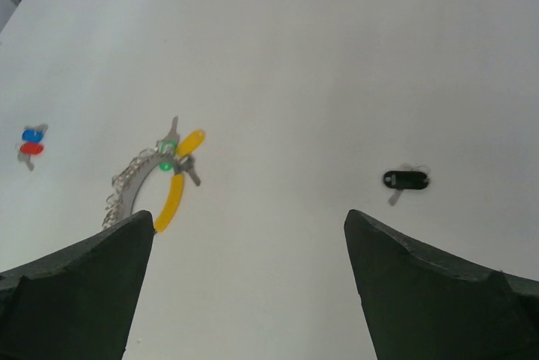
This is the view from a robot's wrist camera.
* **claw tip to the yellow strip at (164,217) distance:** 30 centimetres.
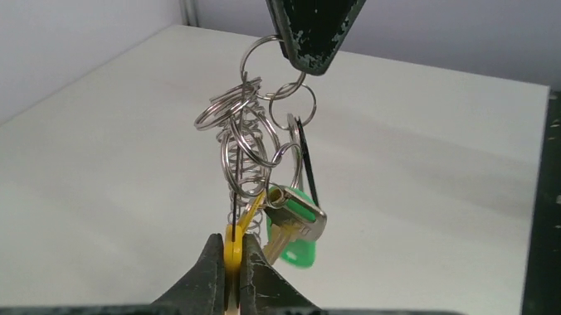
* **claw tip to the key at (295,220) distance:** 3 centimetres.
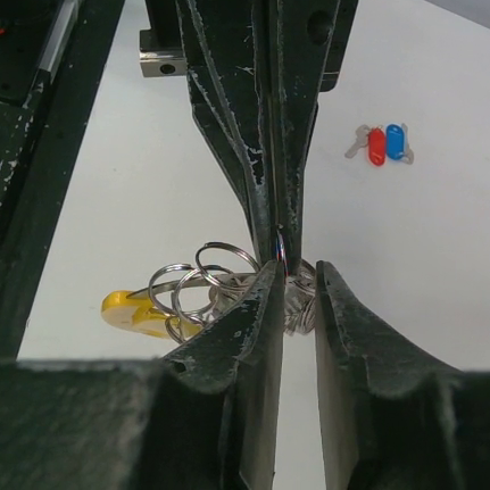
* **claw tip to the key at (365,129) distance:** 42 centimetres.
